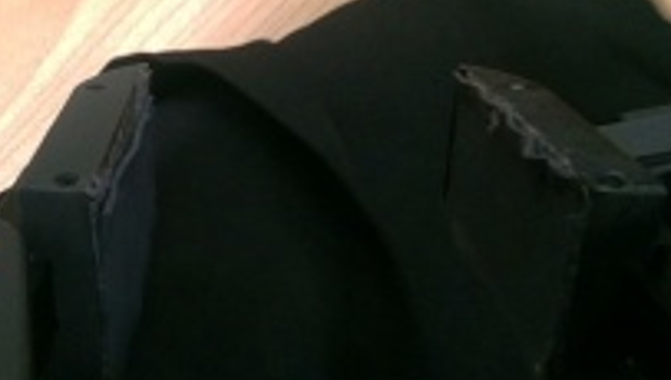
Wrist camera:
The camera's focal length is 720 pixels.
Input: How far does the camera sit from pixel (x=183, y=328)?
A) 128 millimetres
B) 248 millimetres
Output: A
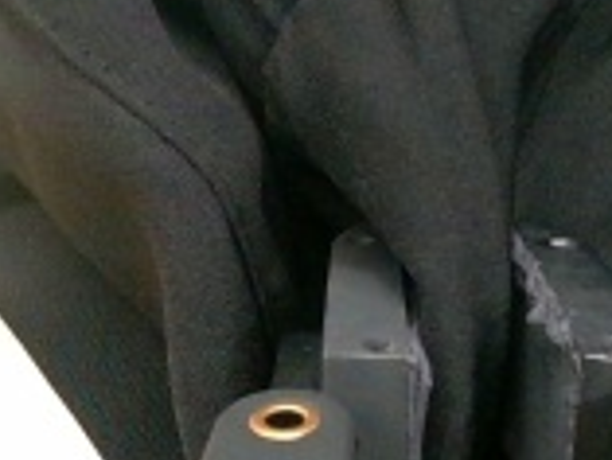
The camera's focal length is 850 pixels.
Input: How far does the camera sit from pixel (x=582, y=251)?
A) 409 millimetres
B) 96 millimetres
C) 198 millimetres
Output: B
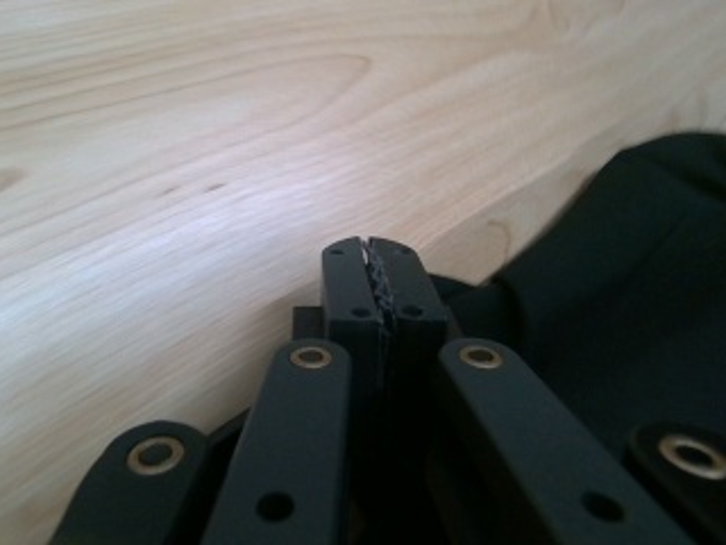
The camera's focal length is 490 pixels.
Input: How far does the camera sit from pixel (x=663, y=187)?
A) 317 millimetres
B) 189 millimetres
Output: B
